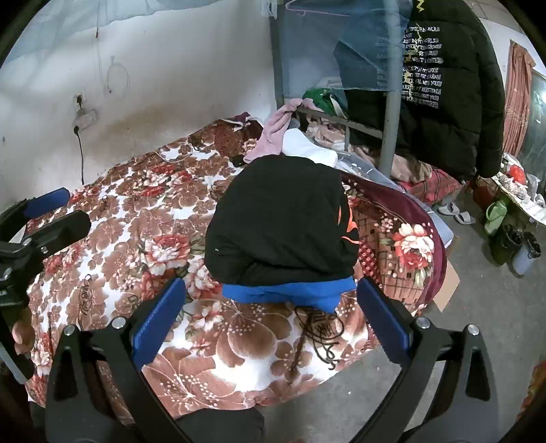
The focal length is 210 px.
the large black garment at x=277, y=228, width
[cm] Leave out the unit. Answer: 23.8
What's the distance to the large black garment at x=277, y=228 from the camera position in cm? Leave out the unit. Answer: 31.5
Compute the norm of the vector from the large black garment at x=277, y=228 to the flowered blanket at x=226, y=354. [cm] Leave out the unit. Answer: 25.5
